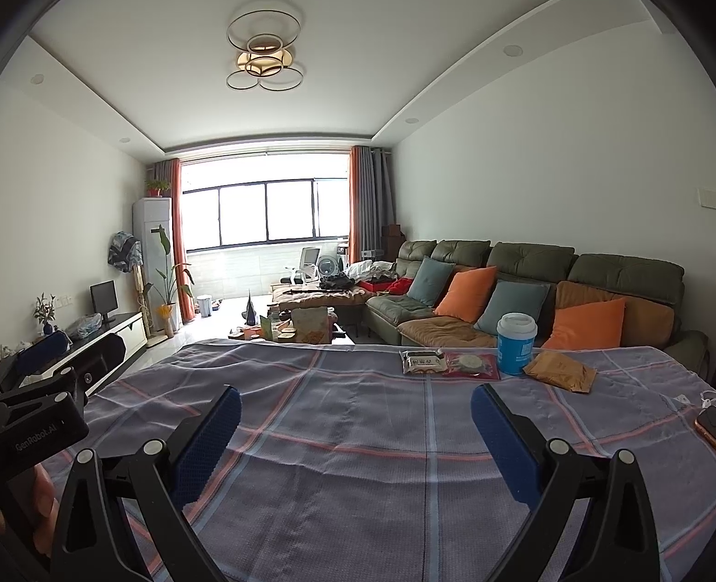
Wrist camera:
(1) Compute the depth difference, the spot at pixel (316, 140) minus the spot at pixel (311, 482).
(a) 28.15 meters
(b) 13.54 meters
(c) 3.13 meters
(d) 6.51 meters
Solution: c
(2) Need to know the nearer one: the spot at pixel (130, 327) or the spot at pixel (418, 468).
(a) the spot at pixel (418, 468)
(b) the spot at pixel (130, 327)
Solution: a
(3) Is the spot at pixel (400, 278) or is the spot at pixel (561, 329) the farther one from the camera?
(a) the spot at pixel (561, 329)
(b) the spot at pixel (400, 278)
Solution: b
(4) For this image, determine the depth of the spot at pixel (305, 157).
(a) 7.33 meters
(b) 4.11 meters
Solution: b
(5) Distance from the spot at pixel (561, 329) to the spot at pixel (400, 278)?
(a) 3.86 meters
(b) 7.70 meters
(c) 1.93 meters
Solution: c
